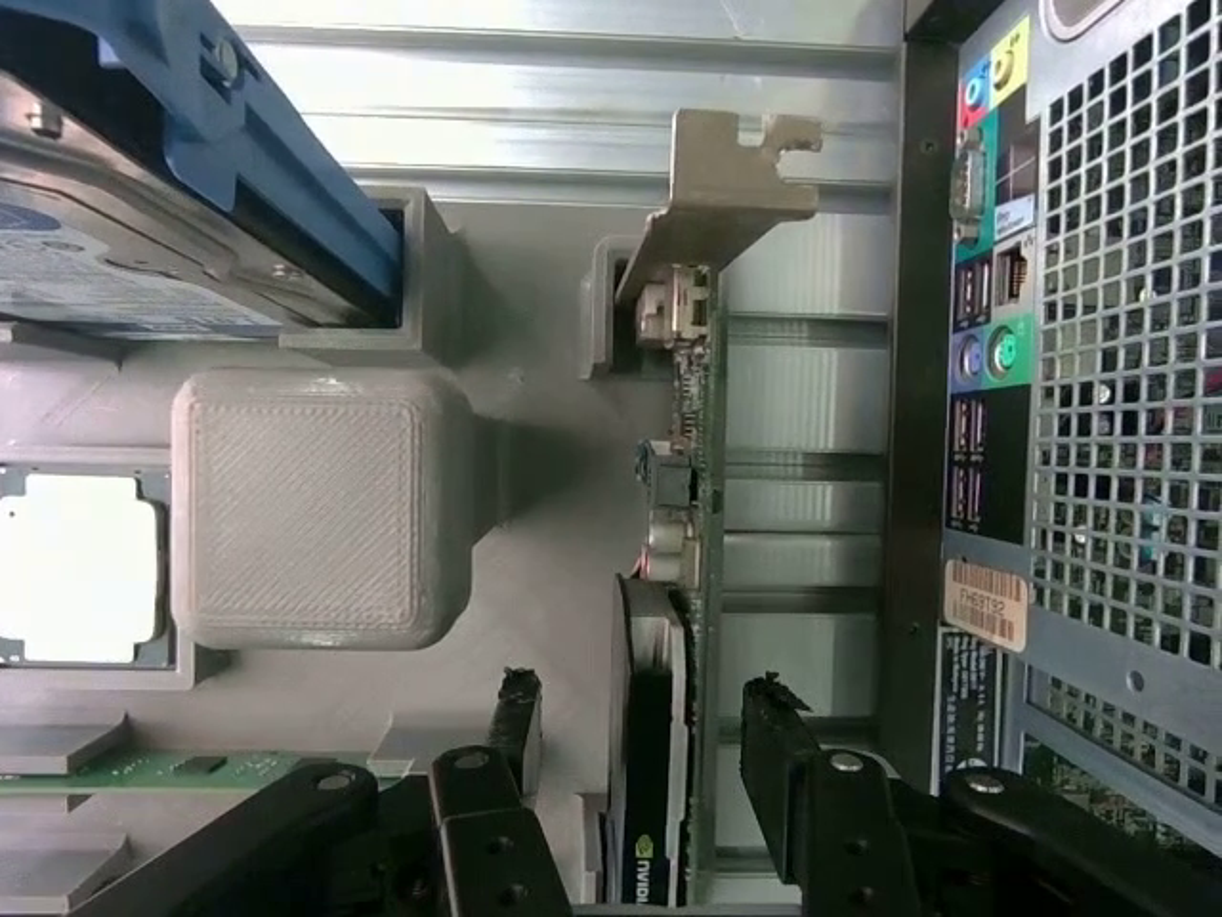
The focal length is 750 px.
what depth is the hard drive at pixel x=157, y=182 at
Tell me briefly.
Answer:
The hard drive at pixel x=157, y=182 appears at a camera distance of 0.09 m.
